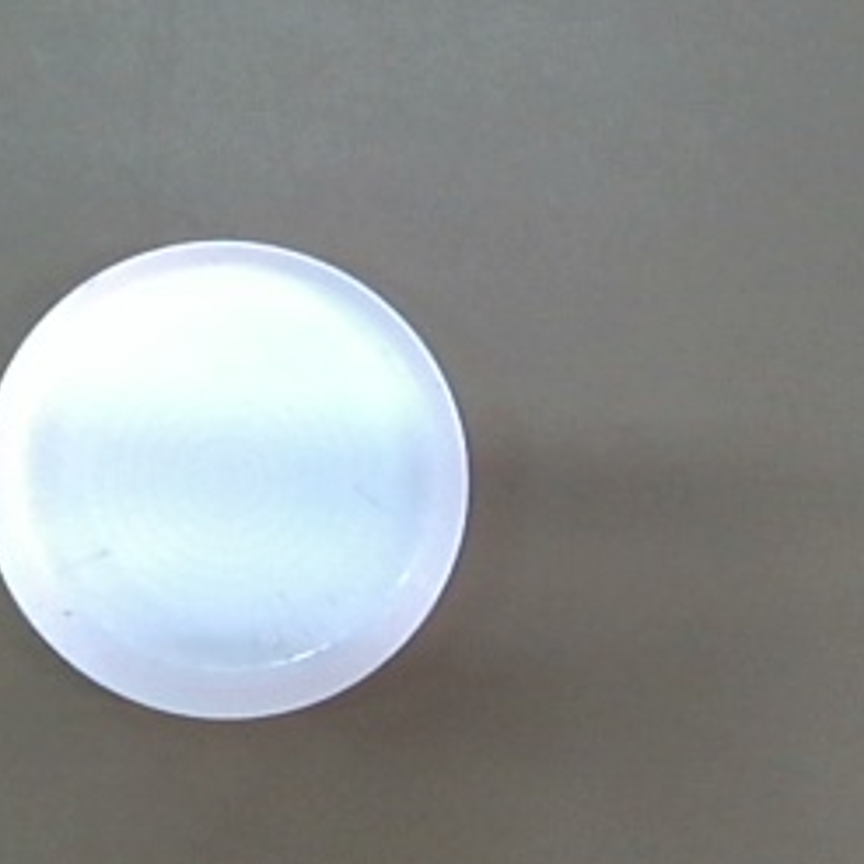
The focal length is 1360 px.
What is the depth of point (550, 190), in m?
0.512
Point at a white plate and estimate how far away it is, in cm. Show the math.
Location: (222, 435)
Opposite edges: (225, 243), (225, 715)
Apparent size = 715 - 243 = 472 px
Physical size ≈ 18.4 cm
Distance = focal length * physical size / apparent size = 1360 * 18.4 / 472 = 53.0 cm
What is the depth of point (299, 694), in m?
0.534
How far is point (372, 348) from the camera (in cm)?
51.2
